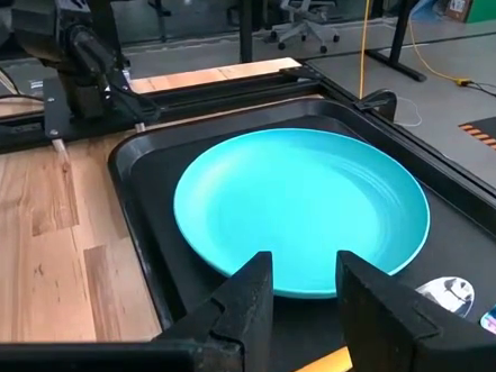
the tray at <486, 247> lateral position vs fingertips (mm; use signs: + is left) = -205
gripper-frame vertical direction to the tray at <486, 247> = down
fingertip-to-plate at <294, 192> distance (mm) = 313
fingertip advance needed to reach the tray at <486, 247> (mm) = 236
